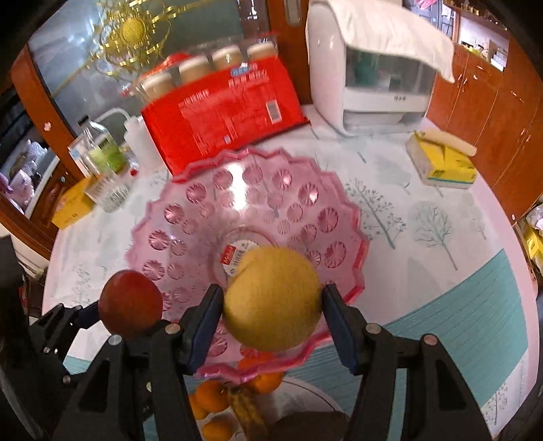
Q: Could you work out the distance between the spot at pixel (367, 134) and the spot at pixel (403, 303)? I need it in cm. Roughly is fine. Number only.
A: 34
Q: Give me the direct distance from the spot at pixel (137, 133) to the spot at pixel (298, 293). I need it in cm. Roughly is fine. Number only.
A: 44
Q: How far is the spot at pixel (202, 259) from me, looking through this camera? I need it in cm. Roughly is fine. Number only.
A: 27
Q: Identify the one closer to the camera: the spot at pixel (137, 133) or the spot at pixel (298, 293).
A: spot at pixel (298, 293)
